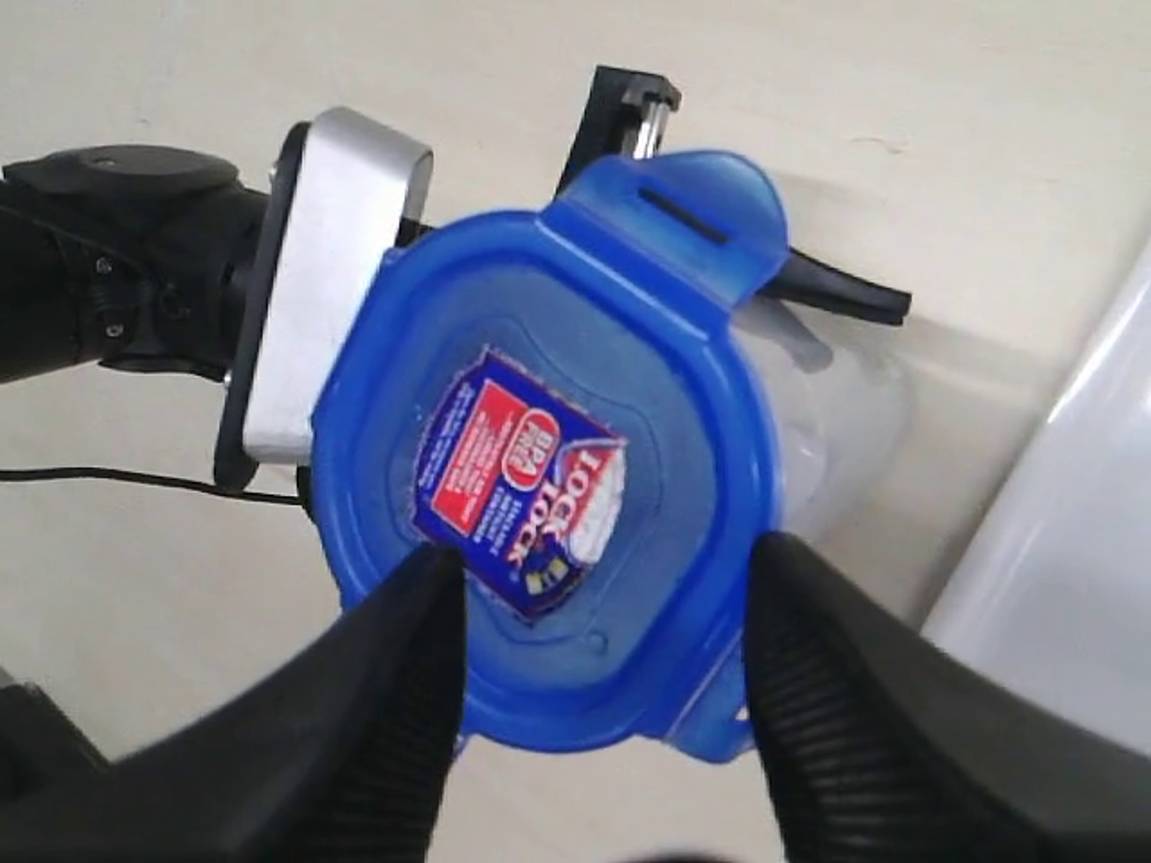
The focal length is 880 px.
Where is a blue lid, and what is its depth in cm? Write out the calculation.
Position in the image: (542, 403)
Endpoints: (538, 749), (554, 202)
Size in the image = √((554 - 538)² + (749 - 202)²) = 547 px
Physical size ≈ 9.0 cm
Distance = focal length × physical size / size in the image = 880 × 9.0 / 547 = 14.5 cm
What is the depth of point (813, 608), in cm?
9.3
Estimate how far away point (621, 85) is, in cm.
23.8
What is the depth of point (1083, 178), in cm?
26.4
